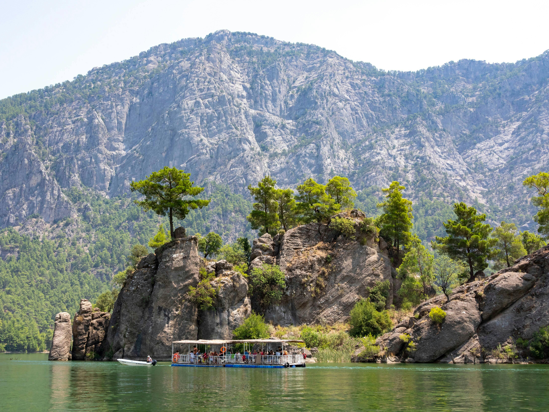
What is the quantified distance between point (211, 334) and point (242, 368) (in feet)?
56.6

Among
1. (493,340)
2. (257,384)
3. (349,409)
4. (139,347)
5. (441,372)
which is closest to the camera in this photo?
(349,409)

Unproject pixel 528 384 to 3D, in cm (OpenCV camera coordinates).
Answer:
(1875, 1319, 3923)

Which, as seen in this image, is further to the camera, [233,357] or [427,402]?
[233,357]

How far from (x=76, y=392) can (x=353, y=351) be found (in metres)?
43.4

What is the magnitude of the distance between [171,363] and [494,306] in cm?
4113

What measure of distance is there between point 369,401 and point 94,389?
20.7 m

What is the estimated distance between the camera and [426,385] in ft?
129

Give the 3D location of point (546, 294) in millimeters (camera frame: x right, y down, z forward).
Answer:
(32987, 10746, 64534)

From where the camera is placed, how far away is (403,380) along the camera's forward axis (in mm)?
43470

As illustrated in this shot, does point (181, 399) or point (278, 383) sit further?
point (278, 383)

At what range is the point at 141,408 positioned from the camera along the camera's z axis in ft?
97.0

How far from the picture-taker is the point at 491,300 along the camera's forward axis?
65.8 metres

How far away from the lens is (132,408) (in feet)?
97.1

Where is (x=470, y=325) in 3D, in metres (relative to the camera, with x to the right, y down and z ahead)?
(23.83, 14.49, 64.75)

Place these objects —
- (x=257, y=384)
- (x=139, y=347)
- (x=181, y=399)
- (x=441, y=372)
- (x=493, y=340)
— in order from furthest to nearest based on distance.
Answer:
(x=139, y=347) → (x=493, y=340) → (x=441, y=372) → (x=257, y=384) → (x=181, y=399)

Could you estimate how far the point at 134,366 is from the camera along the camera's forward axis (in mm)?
66796

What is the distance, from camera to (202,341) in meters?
65.5

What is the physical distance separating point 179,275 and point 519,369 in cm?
4740

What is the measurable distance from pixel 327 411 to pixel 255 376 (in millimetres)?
24154

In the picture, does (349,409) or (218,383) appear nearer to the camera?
(349,409)

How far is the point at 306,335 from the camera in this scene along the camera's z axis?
77611mm

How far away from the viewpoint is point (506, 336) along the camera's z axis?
64359 mm
